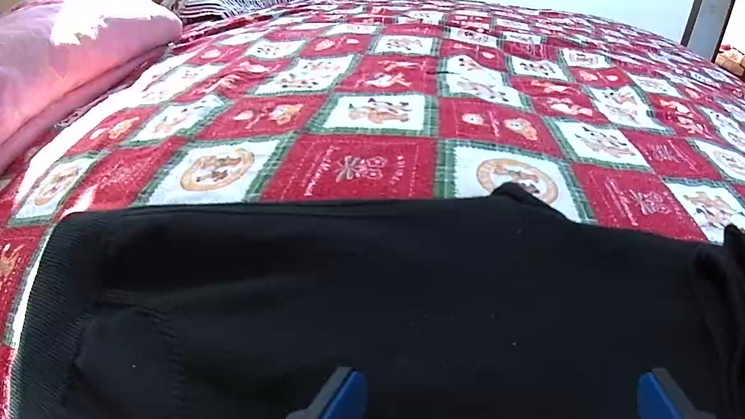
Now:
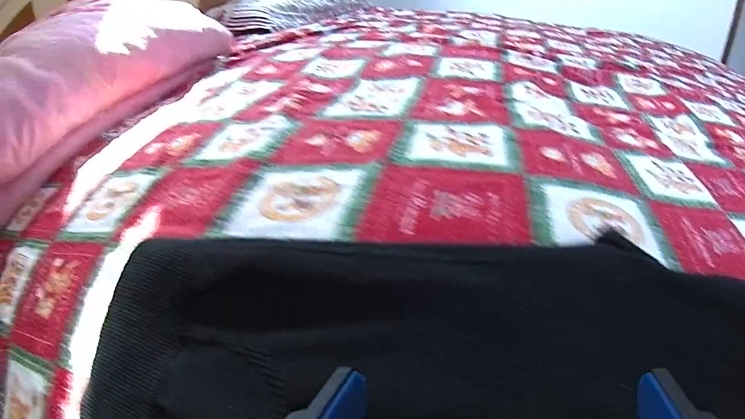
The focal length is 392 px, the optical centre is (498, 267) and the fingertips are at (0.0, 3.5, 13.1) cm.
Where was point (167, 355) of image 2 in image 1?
[84, 319]
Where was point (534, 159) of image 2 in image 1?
[452, 125]
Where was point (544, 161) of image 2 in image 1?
[462, 126]
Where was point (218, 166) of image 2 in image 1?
[150, 145]
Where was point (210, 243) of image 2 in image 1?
[127, 212]
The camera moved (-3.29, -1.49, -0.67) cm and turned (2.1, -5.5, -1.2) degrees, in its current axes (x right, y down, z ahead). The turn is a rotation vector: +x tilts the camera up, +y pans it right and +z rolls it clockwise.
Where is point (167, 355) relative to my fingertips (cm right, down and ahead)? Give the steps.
Same point in image 1: (84, 319)
Lens distortion: too large to triangulate
Depth ≈ 11.9 cm
Right of the camera ≈ -14.2 cm
Down from the camera ≈ 3.8 cm
Offset = (right, down, depth) - fingertips = (-14.2, 3.8, 11.9) - (0.0, 3.5, 13.1) = (-14.2, 0.3, -1.2) cm
Is that point where the fingertips would close? no
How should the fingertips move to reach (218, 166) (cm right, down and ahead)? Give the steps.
Same point in image 1: (150, 145)
Lens distortion: too large to triangulate
Depth ≈ 24.0 cm
Right of the camera ≈ -21.9 cm
Down from the camera ≈ -7.9 cm
Offset = (right, down, depth) - fingertips = (-21.9, -7.9, 24.0) - (0.0, 3.5, 13.1) = (-21.9, -11.4, 10.9) cm
Is that point where the fingertips would close? no
